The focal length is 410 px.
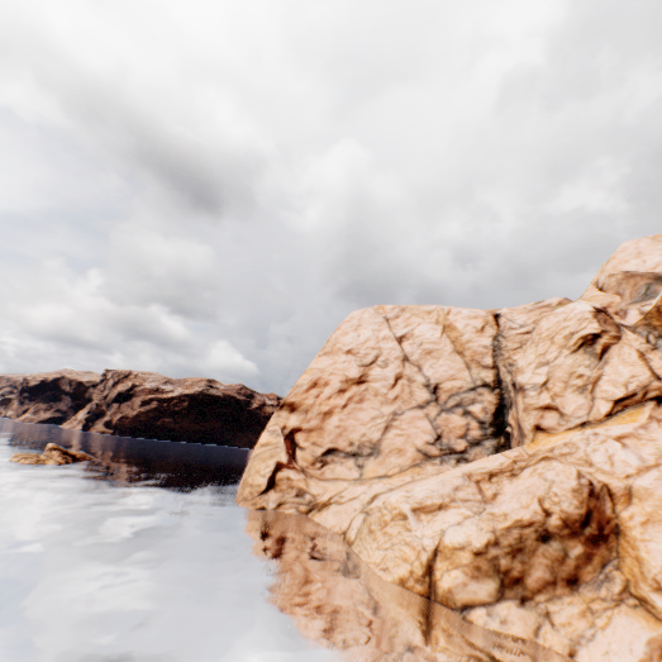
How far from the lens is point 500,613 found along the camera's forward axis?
1989cm

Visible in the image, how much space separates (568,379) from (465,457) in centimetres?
1459

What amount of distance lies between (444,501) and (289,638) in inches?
539

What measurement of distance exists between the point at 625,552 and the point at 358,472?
94.8 ft

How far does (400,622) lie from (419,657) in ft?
9.67

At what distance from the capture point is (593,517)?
22404 mm

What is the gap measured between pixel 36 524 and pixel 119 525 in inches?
206

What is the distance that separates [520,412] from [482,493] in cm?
1314

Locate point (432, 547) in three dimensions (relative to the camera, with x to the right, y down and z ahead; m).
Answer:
(6.14, 13.20, 23.51)

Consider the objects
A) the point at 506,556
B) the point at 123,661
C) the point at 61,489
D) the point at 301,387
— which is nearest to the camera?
the point at 123,661

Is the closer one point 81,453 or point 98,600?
point 98,600

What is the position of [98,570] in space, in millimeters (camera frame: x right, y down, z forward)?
(-12578, 13049, 20996)

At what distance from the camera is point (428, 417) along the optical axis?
4841cm

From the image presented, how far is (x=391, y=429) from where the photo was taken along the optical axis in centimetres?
4803

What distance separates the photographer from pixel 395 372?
53776 millimetres

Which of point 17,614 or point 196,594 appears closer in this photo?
point 17,614

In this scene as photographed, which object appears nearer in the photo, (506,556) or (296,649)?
(296,649)

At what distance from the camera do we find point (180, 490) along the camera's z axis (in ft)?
139

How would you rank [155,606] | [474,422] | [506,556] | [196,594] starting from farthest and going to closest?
[474,422], [506,556], [196,594], [155,606]

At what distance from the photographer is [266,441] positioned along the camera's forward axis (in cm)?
4750

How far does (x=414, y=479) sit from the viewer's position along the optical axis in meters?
37.2

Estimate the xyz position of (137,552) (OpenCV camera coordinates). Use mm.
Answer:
(-11932, 13801, 24039)

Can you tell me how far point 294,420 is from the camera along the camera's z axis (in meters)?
51.0
